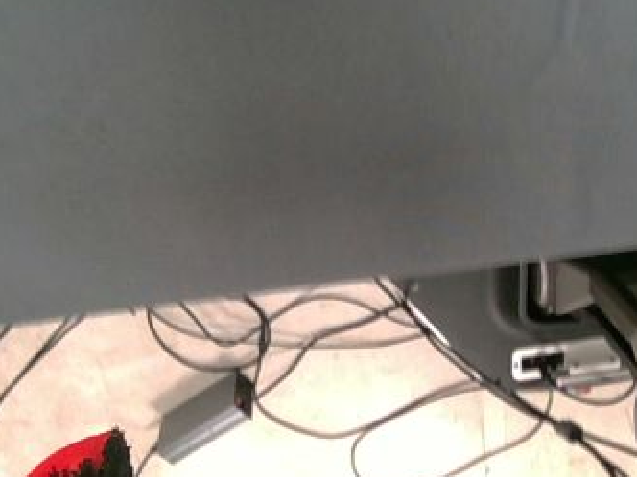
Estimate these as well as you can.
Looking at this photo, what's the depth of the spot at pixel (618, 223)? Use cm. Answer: 23.0
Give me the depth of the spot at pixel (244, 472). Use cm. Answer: 160.1
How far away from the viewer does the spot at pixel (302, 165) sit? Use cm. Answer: 21.5
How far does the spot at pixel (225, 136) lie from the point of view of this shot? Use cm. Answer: 20.9
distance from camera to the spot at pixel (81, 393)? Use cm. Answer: 146.1
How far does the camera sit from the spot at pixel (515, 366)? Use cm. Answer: 101.5
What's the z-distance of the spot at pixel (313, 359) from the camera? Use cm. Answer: 142.7
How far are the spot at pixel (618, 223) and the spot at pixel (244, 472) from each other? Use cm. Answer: 148.7
